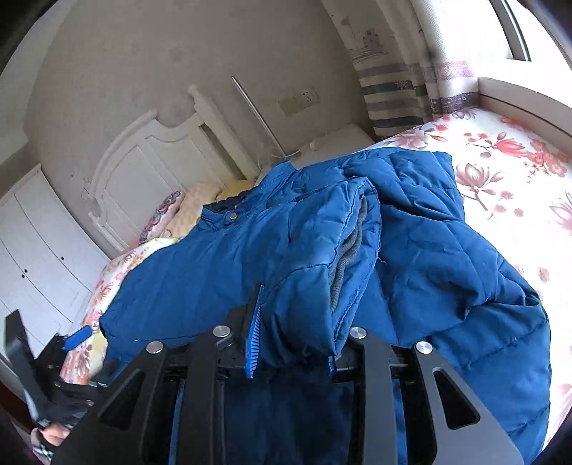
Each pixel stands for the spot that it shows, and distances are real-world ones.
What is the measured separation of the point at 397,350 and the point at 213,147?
1143 mm

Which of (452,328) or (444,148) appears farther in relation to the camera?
(444,148)

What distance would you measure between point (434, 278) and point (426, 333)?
30mm

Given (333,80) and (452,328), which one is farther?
(333,80)

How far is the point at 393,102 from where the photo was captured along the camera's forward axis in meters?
0.549

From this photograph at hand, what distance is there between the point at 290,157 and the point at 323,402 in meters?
0.968

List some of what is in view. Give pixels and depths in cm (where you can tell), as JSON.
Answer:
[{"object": "window sill", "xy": [518, 93]}, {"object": "striped curtain", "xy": [397, 93], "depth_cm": 51.8}, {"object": "blue puffer jacket", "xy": [221, 265], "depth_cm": 19.0}, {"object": "white headboard", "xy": [150, 168], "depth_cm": 108.3}, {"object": "white wardrobe", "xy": [32, 250]}, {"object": "floral bedspread", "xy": [507, 157]}]

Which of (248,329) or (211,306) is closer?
(248,329)

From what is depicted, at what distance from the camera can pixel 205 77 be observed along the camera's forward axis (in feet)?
2.591

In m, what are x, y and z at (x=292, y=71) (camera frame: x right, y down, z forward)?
(0.021, -0.735, 0.771)

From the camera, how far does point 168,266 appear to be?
0.252 meters

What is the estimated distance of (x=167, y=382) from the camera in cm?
5.7

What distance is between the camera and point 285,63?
0.747m

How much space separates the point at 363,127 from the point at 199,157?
32.31 inches

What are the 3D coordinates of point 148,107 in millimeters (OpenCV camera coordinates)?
(-752, -708, 861)

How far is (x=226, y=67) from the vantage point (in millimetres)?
762

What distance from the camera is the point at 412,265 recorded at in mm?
111

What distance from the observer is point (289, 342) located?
0.089 meters
